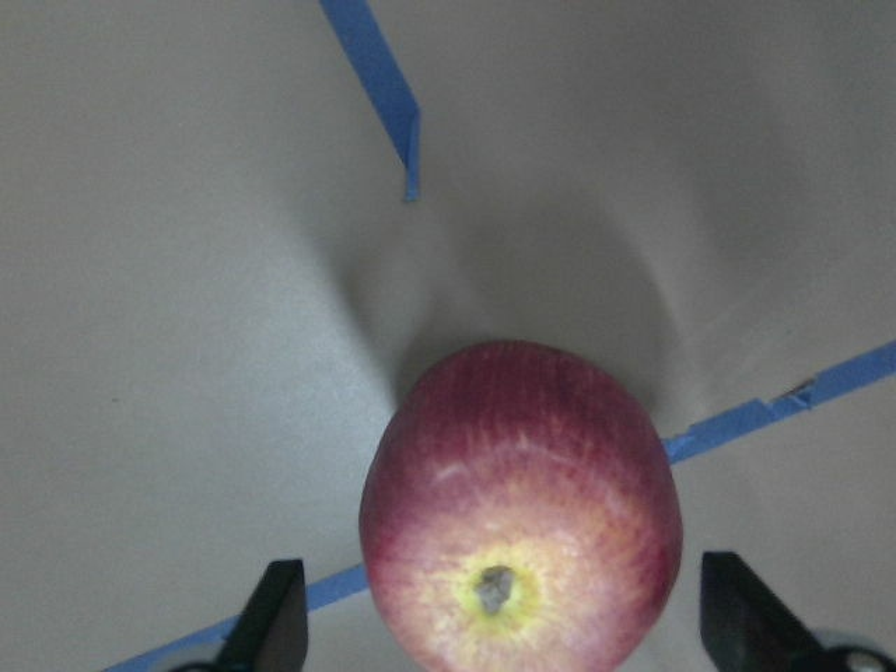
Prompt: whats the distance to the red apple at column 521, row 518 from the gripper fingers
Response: Approx. 40 millimeters

